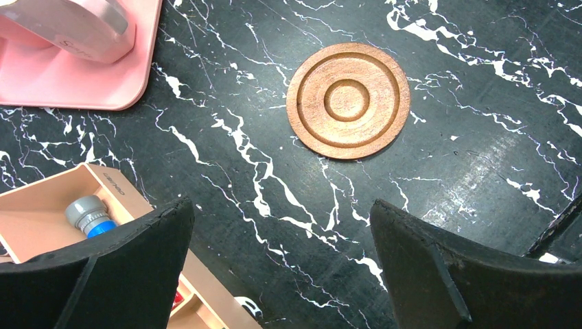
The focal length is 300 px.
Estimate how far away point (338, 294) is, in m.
0.252
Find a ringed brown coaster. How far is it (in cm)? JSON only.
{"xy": [348, 92], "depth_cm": 27.1}
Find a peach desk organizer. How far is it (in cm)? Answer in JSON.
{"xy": [191, 317], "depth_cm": 25.1}
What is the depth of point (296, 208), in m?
0.270
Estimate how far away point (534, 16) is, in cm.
25.4
